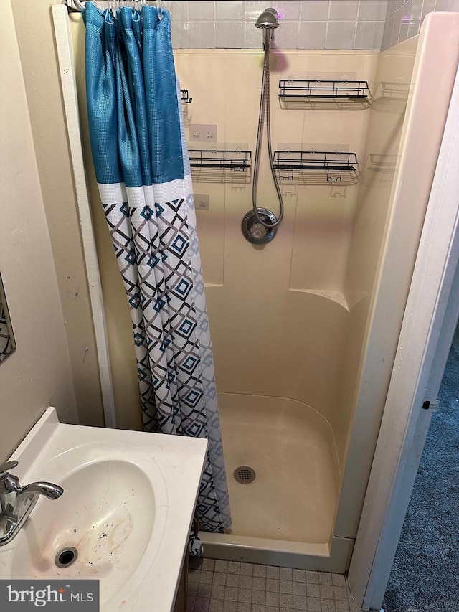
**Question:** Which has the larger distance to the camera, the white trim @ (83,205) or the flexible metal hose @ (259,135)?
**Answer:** the flexible metal hose

